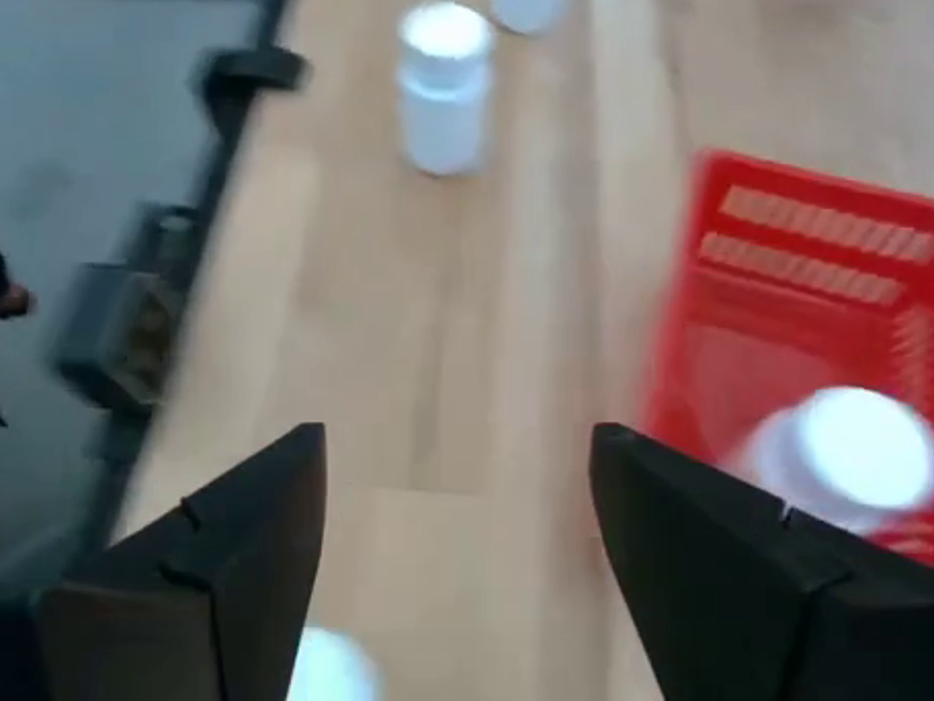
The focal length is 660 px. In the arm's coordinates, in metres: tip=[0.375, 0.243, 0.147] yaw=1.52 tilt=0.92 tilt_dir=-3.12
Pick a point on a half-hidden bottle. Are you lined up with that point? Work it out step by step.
Half-hidden bottle: at (328, 667)
Spot straight below the gripper: (460, 606)
Offset right in the image ≈ -0.046 m
Offset up in the image ≈ -0.020 m
Image right, in the arm's axes = (cos(yaw), sin(yaw)) = (cos(1.52), sin(1.52)) = (0.051, 0.999)
Image up, in the arm's axes = (-sin(yaw), cos(yaw)) = (-0.999, 0.051)
Move = offset right × image right + offset up × image up = -0.046 × (0.051, 0.999) + (-0.020) × (-0.999, 0.051) = (0.018, -0.047) m
New position = tip + move = (0.375, 0.243) + (0.018, -0.047) = (0.393, 0.196) m
Length of the move = √(0.018² + (-0.047)²) = 0.050 m
Lined up (within 0.02 m)? 0.050 ≥ 0.02, so no
